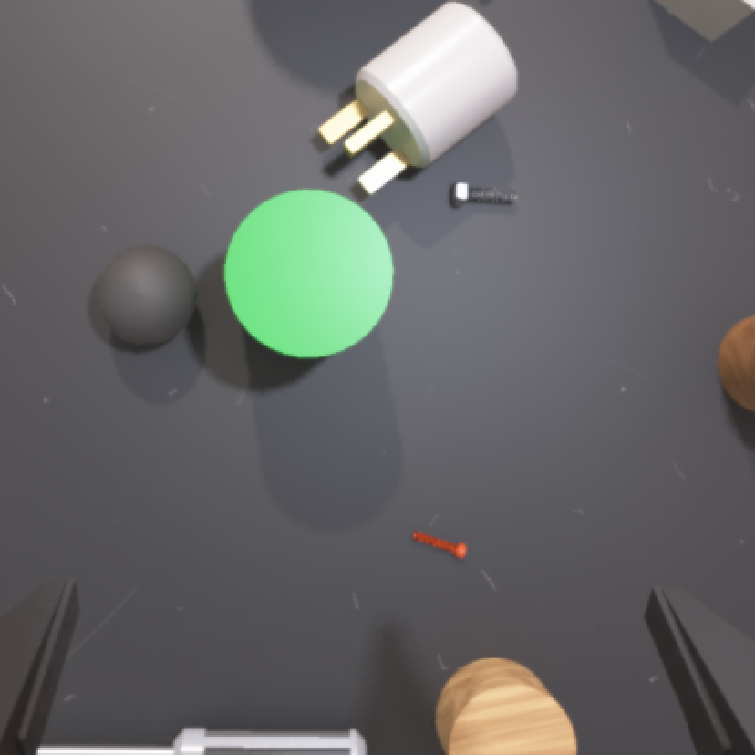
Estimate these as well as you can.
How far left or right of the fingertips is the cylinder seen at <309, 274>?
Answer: left 10 mm
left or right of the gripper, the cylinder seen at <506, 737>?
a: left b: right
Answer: b
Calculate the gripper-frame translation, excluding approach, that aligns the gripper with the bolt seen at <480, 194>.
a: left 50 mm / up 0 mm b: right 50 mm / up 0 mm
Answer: b
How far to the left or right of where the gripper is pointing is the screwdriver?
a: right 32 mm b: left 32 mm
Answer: b
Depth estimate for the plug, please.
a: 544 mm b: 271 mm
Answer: b
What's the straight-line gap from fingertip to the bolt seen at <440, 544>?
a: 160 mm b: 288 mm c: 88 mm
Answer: a
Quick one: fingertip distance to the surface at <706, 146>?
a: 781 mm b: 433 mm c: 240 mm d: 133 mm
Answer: c
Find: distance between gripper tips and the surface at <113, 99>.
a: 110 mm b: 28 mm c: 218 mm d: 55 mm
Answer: c
